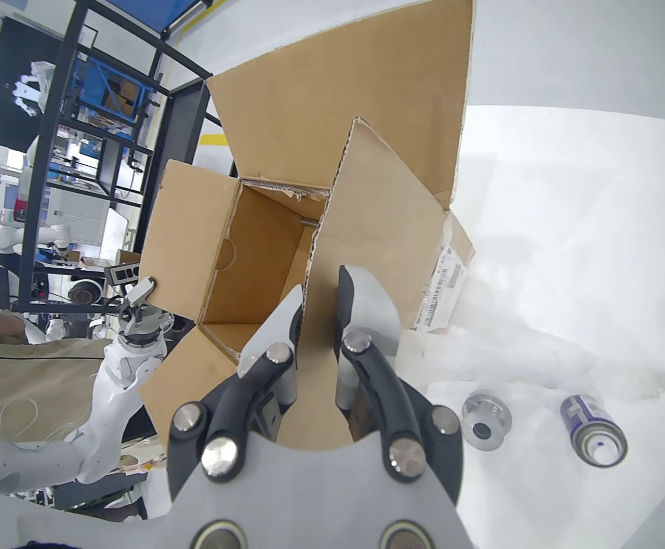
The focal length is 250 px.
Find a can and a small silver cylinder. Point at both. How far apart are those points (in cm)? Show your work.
Can: at (593, 429), depth ≈ 21.3 cm
Small silver cylinder: at (485, 419), depth ≈ 29.3 cm
Gap in the image plane ≈ 6.5 cm
Depth gap = 29.3 − 21.3 = 8.0 cm
Total distance = √(gap in the image plane² + depth gap²) = √(6.5² + 8.0²) = 10.3 cm
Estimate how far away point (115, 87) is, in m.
2.923
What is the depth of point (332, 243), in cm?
10.9
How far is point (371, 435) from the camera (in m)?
0.062
